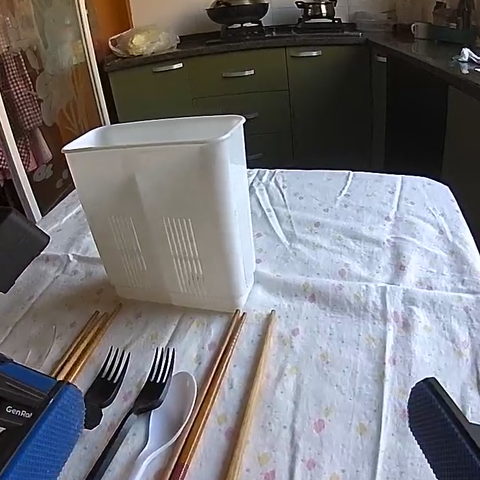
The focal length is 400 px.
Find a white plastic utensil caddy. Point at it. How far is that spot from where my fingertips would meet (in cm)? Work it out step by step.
Where the fingertips would meet: pixel (243, 387), depth ≈ 12.9 cm
White plastic utensil caddy: pixel (163, 189), depth ≈ 28.0 cm
Ahead = object depth - fingertip depth = 28.0 - 12.9 = 15.1 cm
Right of the fingertips ≈ -5.7 cm
Down from the fingertips ≈ -10.0 cm
Total distance = sqrt(ahead^2 + right^2 + down^2) = sqrt(15.1^2 + (-5.7)^2 + (-10.0)^2) = 19.0 cm
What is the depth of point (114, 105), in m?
1.876
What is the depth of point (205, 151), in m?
0.252
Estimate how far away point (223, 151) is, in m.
0.257
